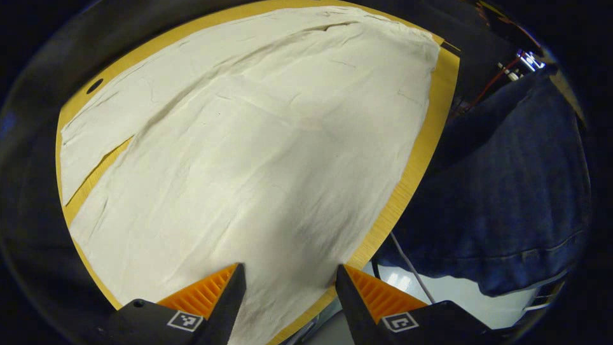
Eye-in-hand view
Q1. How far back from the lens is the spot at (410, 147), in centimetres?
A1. 16.5 cm

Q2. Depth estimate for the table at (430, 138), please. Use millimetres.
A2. 173 mm

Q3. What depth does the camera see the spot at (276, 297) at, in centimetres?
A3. 11.1 cm

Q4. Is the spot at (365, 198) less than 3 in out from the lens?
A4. no

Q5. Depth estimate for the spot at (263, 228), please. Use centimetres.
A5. 12.6 cm

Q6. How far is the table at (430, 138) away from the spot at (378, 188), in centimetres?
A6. 9.2 cm

